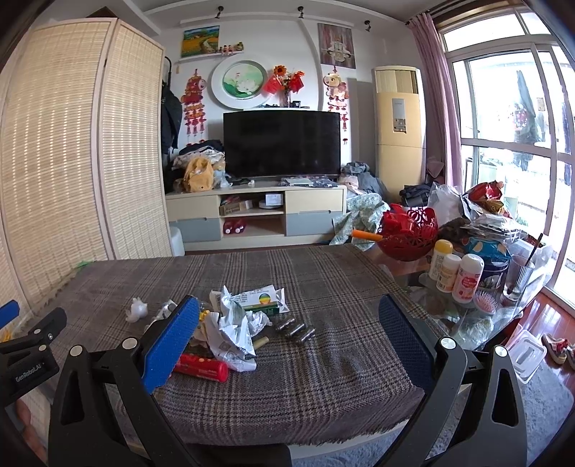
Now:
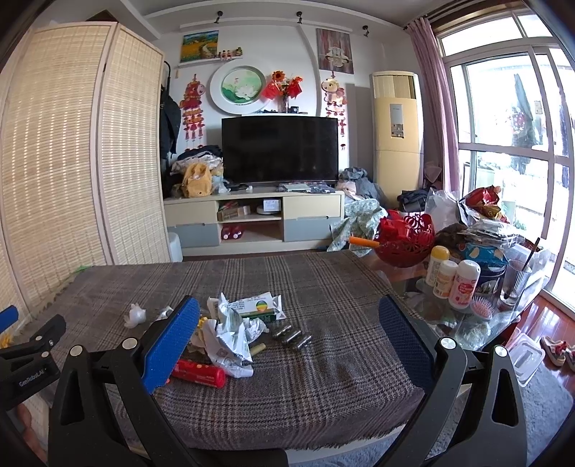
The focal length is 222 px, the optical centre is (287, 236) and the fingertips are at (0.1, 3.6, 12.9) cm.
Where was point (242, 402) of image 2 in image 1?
[244, 396]
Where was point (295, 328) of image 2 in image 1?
[299, 321]
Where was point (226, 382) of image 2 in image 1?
[229, 376]
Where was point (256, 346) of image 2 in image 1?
[259, 340]
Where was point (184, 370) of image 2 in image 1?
[186, 364]
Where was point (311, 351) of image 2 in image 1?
[314, 345]
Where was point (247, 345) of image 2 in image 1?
[250, 339]
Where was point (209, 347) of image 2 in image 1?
[212, 341]
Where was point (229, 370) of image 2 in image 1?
[232, 364]
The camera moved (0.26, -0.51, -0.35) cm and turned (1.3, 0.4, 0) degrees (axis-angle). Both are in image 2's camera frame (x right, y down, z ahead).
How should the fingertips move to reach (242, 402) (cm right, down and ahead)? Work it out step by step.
Match in image 1: (244, 396)
Lens distortion: too large to triangulate
Depth by eye ≈ 22.5 cm
Right of the camera ≈ -5.9 cm
Down from the camera ≈ 21.7 cm
Offset = (right, down, depth) - fingertips = (-5.9, 21.7, 22.5) - (0.1, 3.6, 12.9) = (-6.0, 18.1, 9.6) cm
Is that point where the fingertips would close? no
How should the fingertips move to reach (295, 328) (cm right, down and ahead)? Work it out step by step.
Match in image 1: (299, 321)
Lens distortion: small
Without the rotation = (299, 321) rotated by (-1.3, -0.4, 0) degrees = (298, 327)
Shift in x = 298 - 295 = 3 px, too small to triangulate
Depth by eye ≈ 35.6 cm
Right of the camera ≈ 1.5 cm
Down from the camera ≈ 15.8 cm
Offset = (right, down, depth) - fingertips = (1.5, 15.8, 35.6) - (0.1, 3.6, 12.9) = (1.4, 12.2, 22.7) cm
Is that point where the fingertips would close? no
